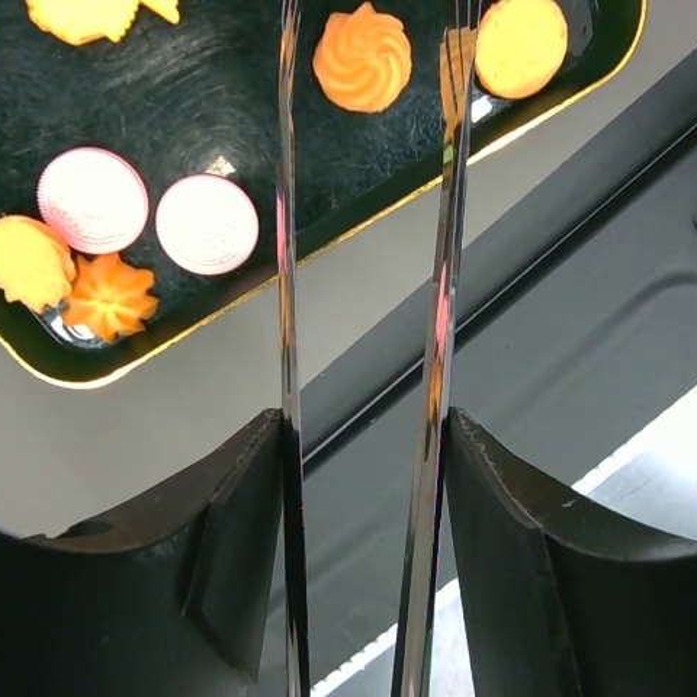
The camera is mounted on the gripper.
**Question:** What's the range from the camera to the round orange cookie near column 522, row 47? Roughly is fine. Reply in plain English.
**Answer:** The scene depth at the round orange cookie near column 522, row 47 is 24 centimeters.

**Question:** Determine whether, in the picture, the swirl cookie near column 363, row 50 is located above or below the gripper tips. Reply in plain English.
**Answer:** In the picture, the swirl cookie near column 363, row 50 is above the gripper tips.

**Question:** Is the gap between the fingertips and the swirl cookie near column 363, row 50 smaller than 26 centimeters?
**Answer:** Yes.

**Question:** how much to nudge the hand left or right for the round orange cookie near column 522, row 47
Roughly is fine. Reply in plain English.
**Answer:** The arm's lateral step to align the jaws with the round orange cookie near column 522, row 47 is 7 centimeters to the right.

